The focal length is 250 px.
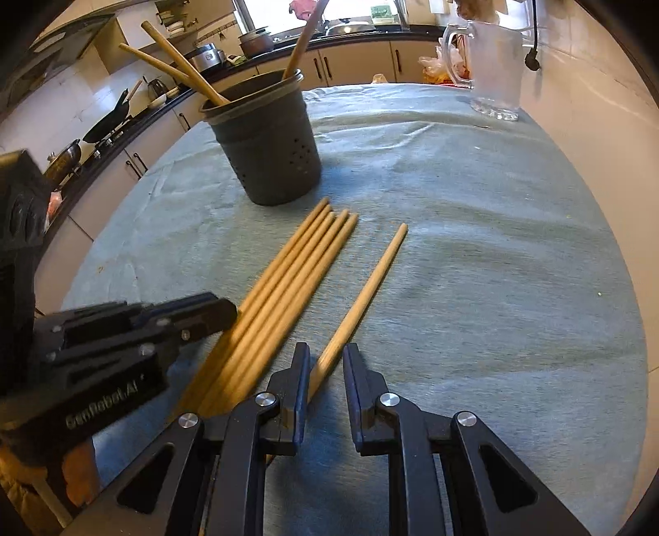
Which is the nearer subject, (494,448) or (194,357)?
(494,448)

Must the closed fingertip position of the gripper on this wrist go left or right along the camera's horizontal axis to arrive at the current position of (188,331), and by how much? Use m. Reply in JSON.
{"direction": "left", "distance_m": 0.067}

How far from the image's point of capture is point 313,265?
0.16 meters

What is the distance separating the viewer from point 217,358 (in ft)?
0.44

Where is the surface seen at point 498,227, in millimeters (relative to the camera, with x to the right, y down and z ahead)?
(122, -40, 145)

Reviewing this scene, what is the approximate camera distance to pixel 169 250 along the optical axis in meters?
0.21

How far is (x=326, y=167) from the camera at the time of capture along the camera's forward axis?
219 millimetres

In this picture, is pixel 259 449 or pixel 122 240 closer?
pixel 259 449

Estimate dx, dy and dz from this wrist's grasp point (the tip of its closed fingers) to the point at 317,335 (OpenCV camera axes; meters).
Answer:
(-0.005, -0.009, 0.007)

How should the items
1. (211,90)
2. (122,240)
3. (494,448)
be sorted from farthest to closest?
(122,240), (211,90), (494,448)

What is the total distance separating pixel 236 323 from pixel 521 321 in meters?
0.17

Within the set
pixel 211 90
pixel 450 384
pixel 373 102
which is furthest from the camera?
pixel 373 102

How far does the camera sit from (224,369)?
129 mm

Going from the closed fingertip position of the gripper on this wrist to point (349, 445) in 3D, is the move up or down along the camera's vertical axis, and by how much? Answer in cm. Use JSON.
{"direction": "down", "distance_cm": 3.9}

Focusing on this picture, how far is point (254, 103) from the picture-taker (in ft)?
0.41

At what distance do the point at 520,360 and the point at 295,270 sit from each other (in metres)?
0.14

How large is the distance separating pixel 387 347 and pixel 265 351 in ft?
0.21

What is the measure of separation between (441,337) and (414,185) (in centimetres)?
12.4

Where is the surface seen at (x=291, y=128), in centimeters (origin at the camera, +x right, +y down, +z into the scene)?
(-2.4, -11.1, 15.4)

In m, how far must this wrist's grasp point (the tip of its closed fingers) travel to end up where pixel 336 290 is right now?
0.04

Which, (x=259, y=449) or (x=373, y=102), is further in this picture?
(x=373, y=102)

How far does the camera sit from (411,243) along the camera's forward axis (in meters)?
0.15

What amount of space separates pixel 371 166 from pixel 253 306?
157 millimetres

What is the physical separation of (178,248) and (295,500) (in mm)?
220

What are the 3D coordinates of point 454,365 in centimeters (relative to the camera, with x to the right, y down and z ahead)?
(6.5, 4.0, 11.1)

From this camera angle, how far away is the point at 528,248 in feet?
0.43

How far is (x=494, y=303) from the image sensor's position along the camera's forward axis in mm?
121
